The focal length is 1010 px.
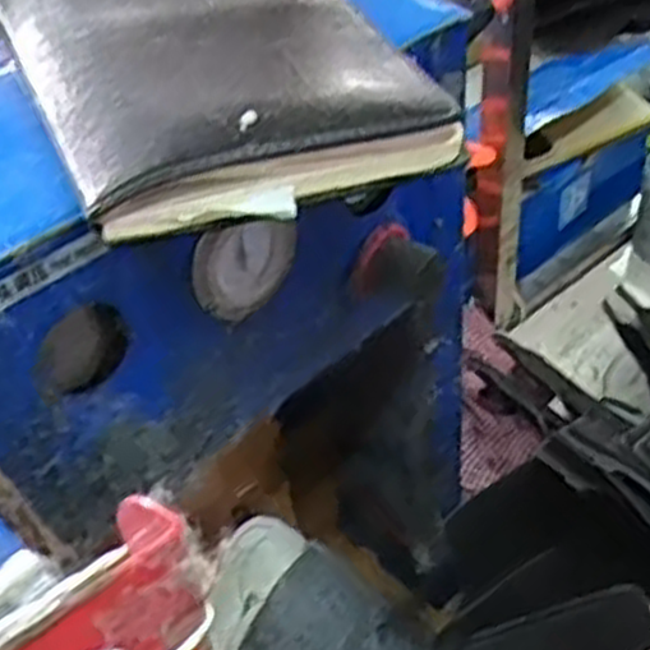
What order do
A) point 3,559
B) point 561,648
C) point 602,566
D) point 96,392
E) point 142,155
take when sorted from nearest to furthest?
point 3,559 < point 142,155 < point 96,392 < point 561,648 < point 602,566

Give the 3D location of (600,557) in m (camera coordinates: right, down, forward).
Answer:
(0.155, 0.130, 0.555)

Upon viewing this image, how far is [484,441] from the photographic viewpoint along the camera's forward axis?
0.738 meters

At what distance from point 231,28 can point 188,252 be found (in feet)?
0.305

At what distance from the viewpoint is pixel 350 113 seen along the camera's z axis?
37.1 centimetres

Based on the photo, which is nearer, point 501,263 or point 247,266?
point 247,266

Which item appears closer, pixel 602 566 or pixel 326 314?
pixel 326 314

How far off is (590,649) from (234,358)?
21.8 cm

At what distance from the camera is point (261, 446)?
656 millimetres

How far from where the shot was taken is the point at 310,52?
15.91 inches

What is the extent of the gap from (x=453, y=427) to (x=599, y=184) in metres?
0.416

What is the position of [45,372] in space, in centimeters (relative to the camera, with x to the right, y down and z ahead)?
(-11.0, 1.9, 40.3)

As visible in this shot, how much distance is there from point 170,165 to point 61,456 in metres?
0.138

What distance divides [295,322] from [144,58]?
14.2 centimetres

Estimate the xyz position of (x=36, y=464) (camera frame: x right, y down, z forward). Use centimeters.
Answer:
(-11.7, 5.7, 41.4)

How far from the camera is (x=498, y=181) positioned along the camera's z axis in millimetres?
775

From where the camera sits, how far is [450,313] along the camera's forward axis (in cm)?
59.0

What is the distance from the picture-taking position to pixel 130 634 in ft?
0.550

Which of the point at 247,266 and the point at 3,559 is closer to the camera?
the point at 3,559

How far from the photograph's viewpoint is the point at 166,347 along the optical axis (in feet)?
1.433

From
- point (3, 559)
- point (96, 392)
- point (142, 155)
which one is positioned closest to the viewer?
point (3, 559)

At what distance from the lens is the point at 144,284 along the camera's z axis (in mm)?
412

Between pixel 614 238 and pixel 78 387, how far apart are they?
2.158 ft
